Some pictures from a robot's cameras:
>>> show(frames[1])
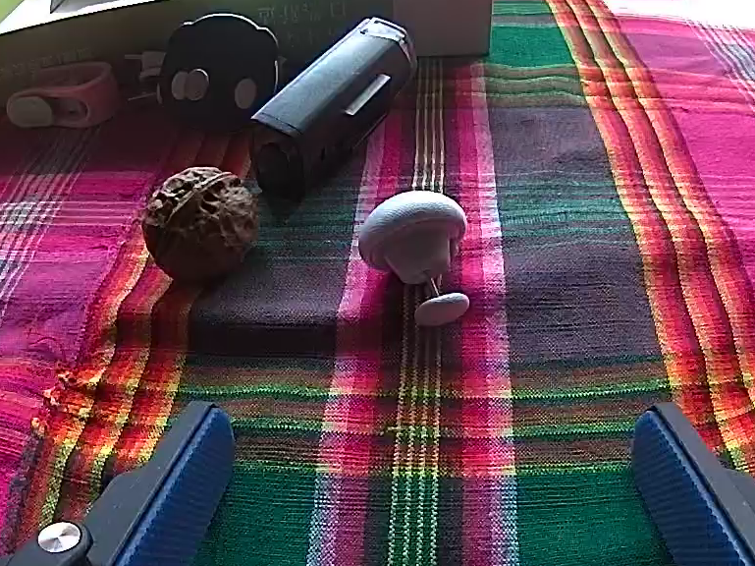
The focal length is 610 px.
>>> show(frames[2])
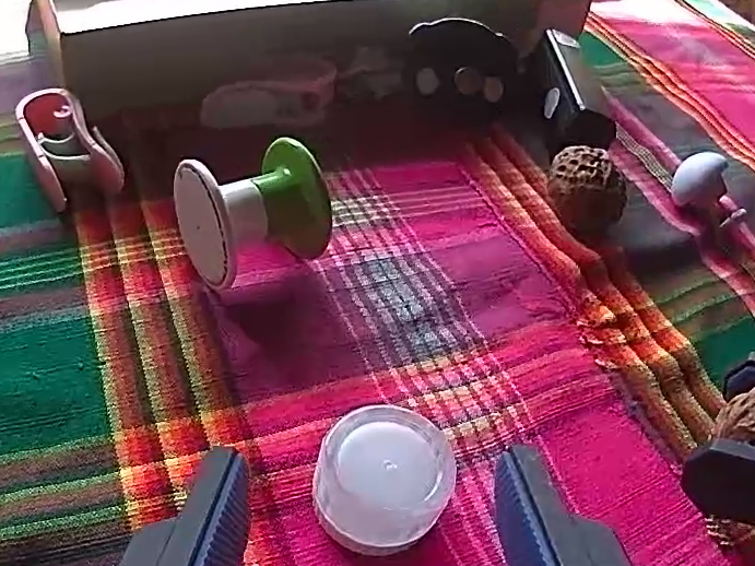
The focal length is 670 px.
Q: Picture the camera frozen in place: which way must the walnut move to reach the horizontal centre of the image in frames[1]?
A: right
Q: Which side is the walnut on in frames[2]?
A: right
